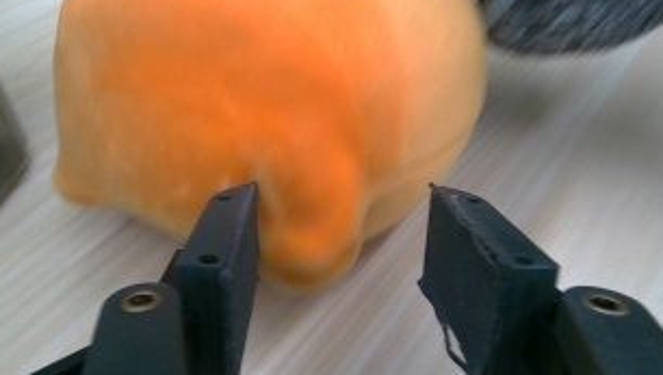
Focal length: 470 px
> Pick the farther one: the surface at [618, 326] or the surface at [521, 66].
surface at [521, 66]
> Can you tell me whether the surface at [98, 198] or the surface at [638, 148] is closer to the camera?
surface at [98, 198]
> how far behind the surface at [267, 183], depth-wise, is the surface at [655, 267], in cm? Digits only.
7
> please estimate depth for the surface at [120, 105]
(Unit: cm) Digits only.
13
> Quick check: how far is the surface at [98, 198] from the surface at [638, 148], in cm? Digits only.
22
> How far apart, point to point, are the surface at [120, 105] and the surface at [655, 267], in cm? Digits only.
19
